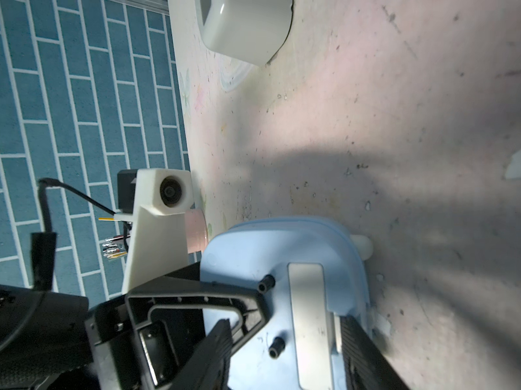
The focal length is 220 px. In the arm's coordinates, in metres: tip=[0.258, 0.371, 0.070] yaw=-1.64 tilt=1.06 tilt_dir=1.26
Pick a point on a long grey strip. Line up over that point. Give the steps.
Long grey strip: at (309, 320)
Spot straight below the gripper: (292, 322)
Offset right in the picture ≈ 0.005 m
Offset up in the picture ≈ 0.003 m
Picture right, in the arm's axes = (cos(yaw), sin(yaw)) = (cos(-1.64), sin(-1.64)) = (-0.069, -0.998)
Picture up, in the arm's axes = (-sin(yaw), cos(yaw)) = (0.998, -0.069)
Move = offset right × picture right + offset up × picture up = 0.005 × (-0.069, -0.998) + 0.003 × (0.998, -0.069) = (0.003, -0.005) m
New position = tip + move = (0.258, 0.371) + (0.003, -0.005) = (0.261, 0.366) m
Distance to move = √(0.003² + (-0.005)²) = 0.006 m
Lined up already (within 0.02 m)? 0.006 < 0.02, so yes
